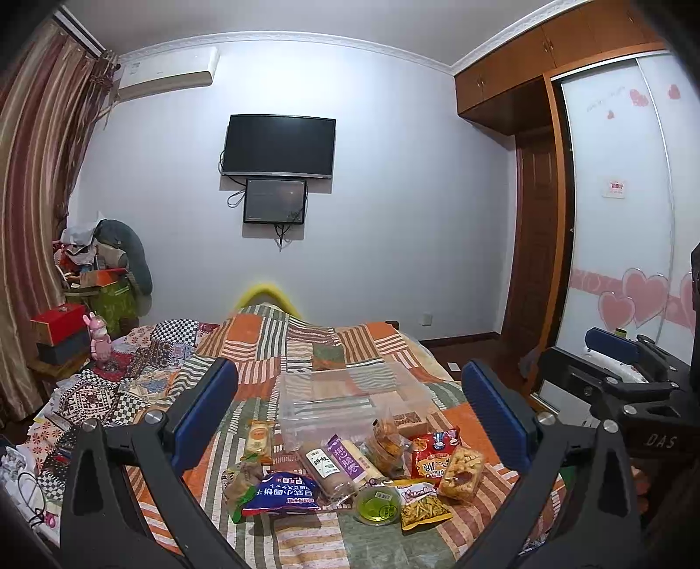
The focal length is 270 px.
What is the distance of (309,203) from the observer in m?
1.733

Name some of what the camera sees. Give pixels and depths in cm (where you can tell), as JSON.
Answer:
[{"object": "dark television", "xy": [279, 145], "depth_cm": 153.3}, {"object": "smaller screen", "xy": [274, 201], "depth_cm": 159.6}, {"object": "air conditioner", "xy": [168, 72]}, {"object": "patchwork quilt", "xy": [271, 346], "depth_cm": 84.6}]

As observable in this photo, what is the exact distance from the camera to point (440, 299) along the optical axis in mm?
2153

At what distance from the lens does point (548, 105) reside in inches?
47.88

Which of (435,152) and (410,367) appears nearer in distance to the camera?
(410,367)

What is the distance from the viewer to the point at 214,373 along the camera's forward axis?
92 mm

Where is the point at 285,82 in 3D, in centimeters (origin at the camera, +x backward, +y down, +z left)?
(-150.0, -144.3, 47.3)

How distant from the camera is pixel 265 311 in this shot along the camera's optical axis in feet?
3.486

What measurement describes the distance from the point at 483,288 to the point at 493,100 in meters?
1.631

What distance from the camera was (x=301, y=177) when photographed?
1637 mm

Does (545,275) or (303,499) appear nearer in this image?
(303,499)

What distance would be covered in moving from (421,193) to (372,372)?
158.8cm

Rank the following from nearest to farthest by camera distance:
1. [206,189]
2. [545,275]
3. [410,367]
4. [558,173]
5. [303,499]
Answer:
[303,499] → [410,367] → [558,173] → [206,189] → [545,275]

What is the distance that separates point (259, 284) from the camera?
1745mm

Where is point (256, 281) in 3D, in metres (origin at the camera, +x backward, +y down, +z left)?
(-1.735, -0.017, 0.642)

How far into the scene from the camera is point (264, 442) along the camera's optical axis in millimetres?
376

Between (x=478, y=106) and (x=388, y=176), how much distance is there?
99.3 centimetres

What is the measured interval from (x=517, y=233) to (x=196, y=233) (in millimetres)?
2624
